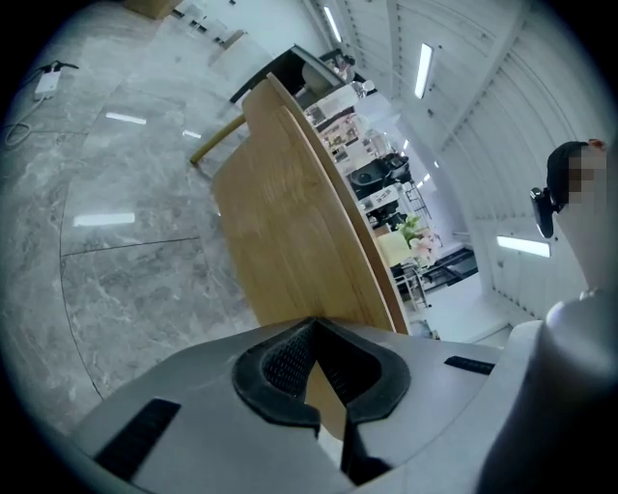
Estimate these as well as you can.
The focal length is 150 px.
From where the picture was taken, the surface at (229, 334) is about 37 cm away.
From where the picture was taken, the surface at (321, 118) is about 35 cm away.
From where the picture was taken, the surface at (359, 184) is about 172 cm away.
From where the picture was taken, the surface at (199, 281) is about 36 cm away.
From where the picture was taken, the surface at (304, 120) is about 21 cm away.
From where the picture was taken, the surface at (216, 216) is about 50 cm away.
